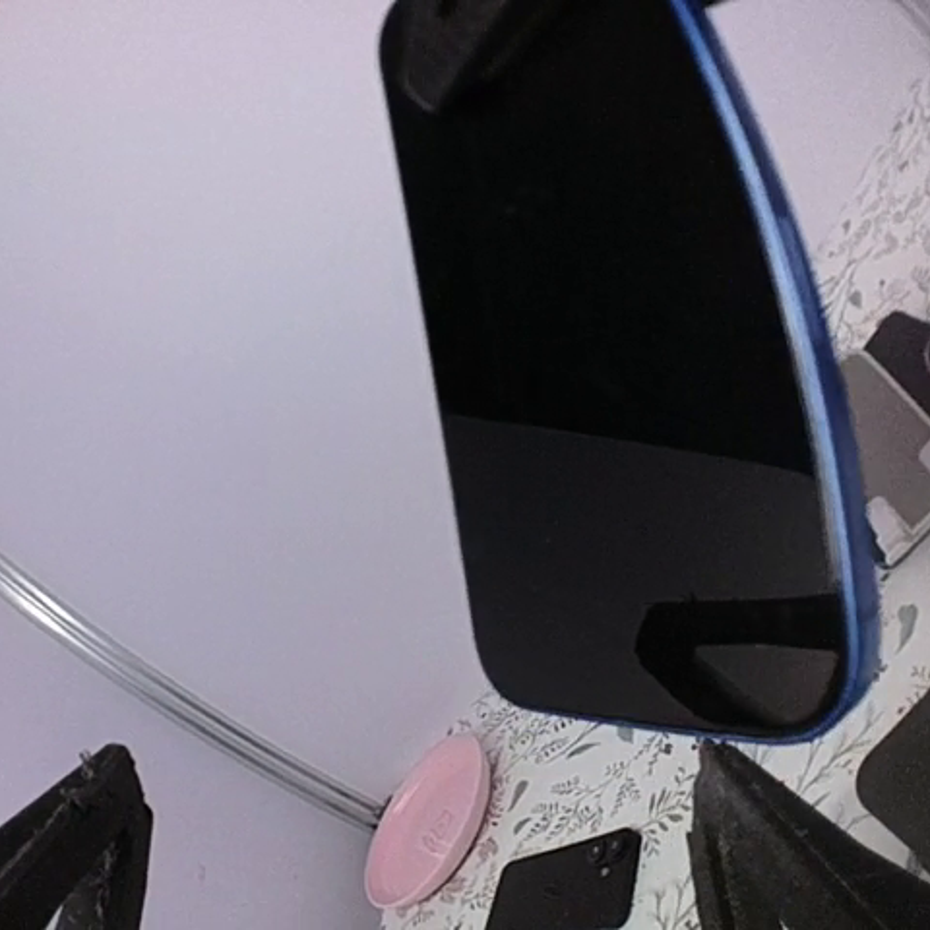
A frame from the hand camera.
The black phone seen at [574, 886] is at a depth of 36.0 centimeters.
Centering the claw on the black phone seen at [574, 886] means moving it 10.2 centimeters right and 32.1 centimeters down.
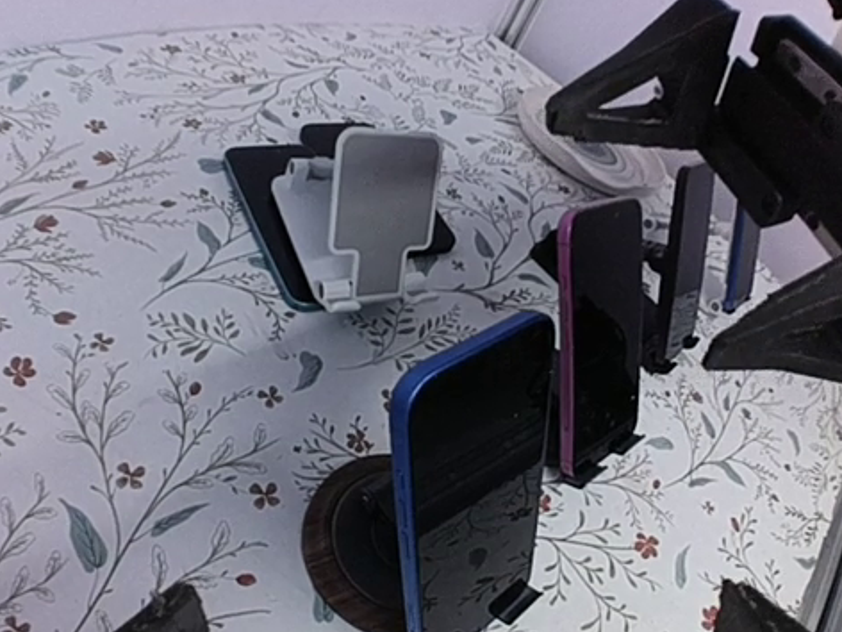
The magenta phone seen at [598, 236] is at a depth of 29.1 centimeters.
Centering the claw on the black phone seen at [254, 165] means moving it 14.3 centimeters left and 1.3 centimeters up.
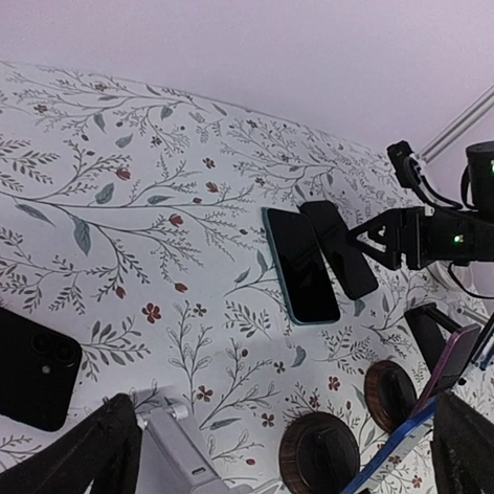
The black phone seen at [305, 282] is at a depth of 39.9 centimeters.
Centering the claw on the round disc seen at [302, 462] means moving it 1.5 centimeters right and 20.0 centimeters down.
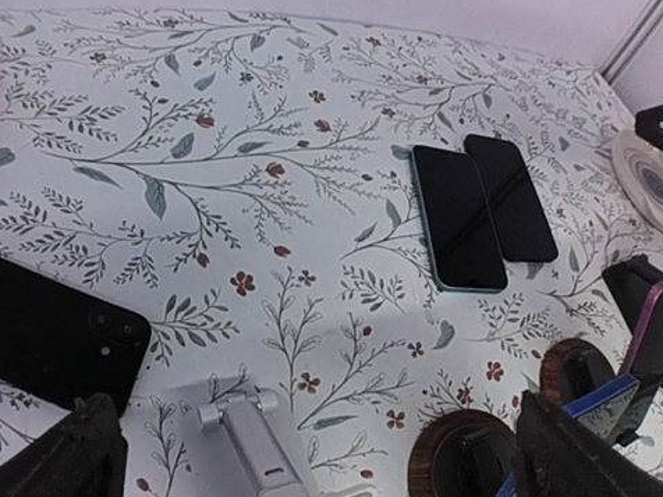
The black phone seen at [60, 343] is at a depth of 24.1 centimeters.
